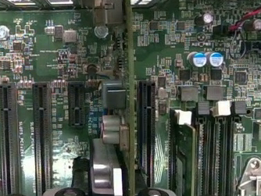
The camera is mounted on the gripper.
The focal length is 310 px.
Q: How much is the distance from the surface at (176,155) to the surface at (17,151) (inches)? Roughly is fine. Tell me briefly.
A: ~4 inches
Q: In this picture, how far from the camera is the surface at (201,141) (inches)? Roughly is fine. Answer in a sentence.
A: The surface at (201,141) sits about 8 inches away.
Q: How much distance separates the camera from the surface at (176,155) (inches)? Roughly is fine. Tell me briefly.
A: Roughly 8 inches from the viewpoint.
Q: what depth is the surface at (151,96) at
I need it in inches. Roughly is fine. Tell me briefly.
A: 7 inches, roughly.
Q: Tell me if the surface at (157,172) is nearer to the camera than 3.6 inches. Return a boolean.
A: False
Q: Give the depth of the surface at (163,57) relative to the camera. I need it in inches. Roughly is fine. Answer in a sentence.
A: It's about 7 inches away.
